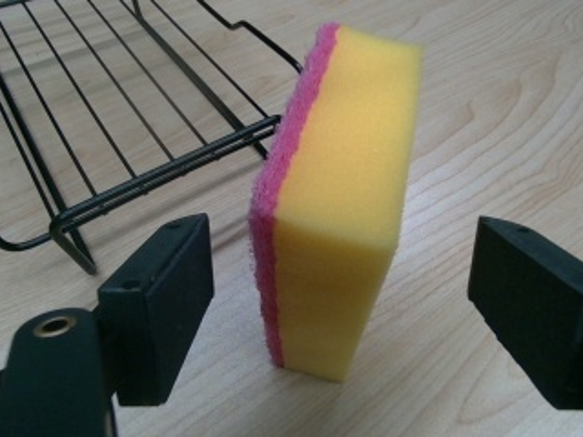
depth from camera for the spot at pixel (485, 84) 27.3 cm
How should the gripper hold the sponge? Gently, without squashing it
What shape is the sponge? A rectangular block
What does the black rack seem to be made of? It seems to be made of black-coated metal wire.
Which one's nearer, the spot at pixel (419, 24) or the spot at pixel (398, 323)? the spot at pixel (398, 323)
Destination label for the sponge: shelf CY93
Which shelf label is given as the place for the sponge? The sponge should go to shelf CY93.
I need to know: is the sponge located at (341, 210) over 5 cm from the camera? yes
